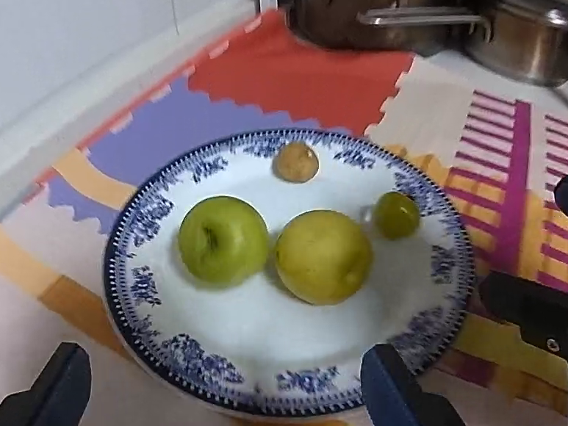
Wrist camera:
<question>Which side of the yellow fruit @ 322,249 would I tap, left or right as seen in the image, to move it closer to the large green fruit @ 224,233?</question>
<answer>right</answer>
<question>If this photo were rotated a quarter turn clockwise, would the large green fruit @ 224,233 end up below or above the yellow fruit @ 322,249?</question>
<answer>above</answer>
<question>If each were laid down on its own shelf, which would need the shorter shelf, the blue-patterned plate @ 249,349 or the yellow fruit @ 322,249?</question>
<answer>the yellow fruit</answer>
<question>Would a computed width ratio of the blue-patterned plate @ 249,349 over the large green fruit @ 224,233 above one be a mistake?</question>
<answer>no</answer>
